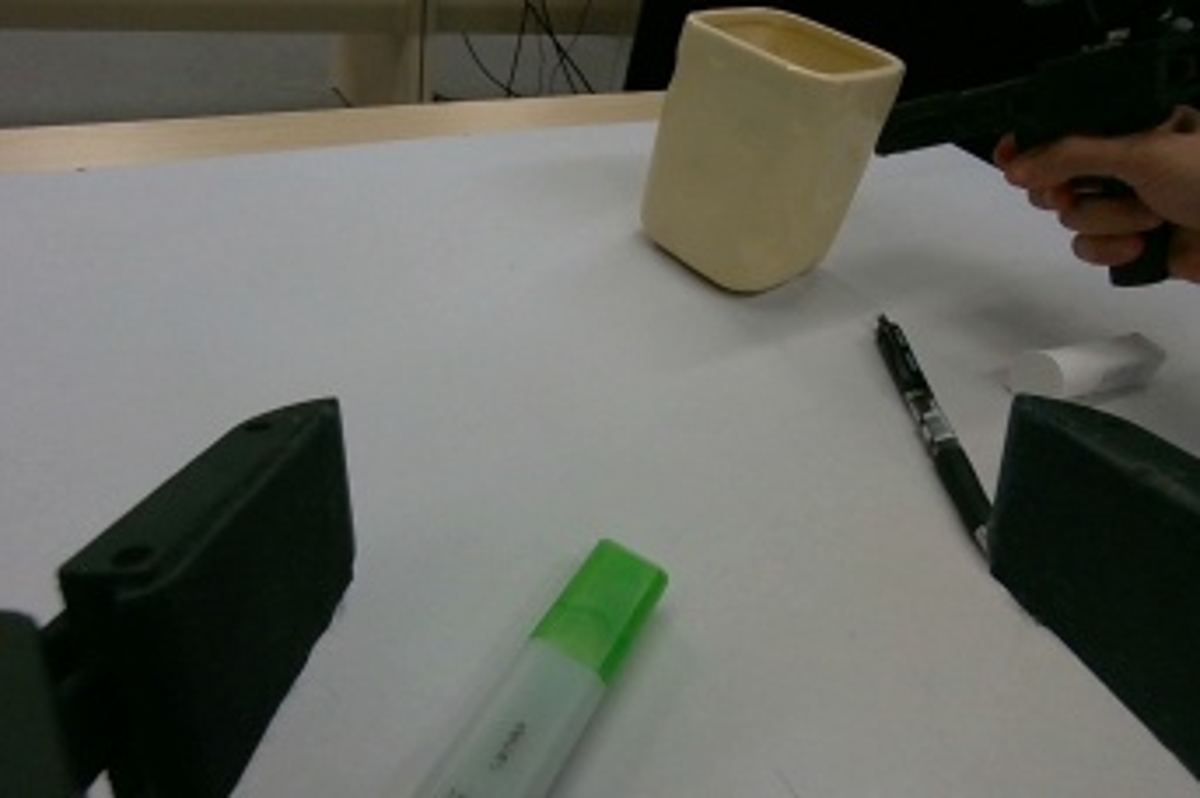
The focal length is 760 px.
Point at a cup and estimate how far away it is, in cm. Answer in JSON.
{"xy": [778, 96], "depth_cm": 31.2}
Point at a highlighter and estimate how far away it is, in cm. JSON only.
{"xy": [512, 747], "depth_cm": 17.4}
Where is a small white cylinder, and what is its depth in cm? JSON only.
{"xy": [1093, 369], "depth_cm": 34.5}
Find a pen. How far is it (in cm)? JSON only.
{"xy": [939, 439], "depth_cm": 30.2}
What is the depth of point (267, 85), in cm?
206.1
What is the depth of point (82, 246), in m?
0.306
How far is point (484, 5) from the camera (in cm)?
165.6
